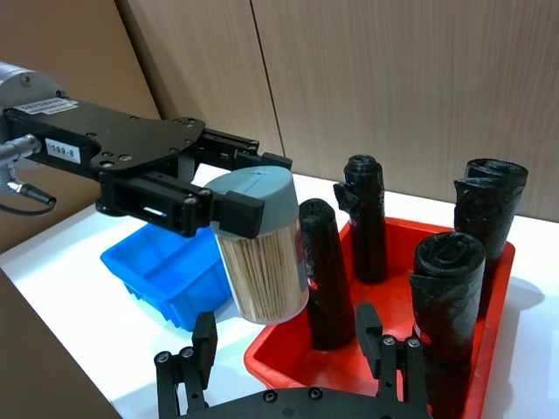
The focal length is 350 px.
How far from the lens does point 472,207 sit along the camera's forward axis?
0.305 m

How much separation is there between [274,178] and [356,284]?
0.959 feet

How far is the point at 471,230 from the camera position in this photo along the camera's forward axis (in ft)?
1.036

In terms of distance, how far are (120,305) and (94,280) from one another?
9.8 cm

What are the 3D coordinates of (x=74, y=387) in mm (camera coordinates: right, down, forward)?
(-532, 465, 892)

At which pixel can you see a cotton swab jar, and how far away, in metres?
[263,271], 0.183 metres

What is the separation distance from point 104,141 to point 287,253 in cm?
10.9

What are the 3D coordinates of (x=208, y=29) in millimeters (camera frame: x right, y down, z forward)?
(-136, -353, 666)

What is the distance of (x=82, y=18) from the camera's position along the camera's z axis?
72.7 cm

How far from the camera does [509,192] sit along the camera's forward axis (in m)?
0.285

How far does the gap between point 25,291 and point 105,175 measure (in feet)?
1.875

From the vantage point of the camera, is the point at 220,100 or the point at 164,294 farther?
the point at 220,100

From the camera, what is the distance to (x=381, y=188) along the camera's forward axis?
363 mm

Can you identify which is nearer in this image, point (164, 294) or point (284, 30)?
point (164, 294)

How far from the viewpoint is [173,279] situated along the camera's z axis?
525 mm

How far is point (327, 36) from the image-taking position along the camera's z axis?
0.521 metres

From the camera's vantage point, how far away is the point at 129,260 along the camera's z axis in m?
0.510

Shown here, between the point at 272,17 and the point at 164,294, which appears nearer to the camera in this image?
the point at 164,294
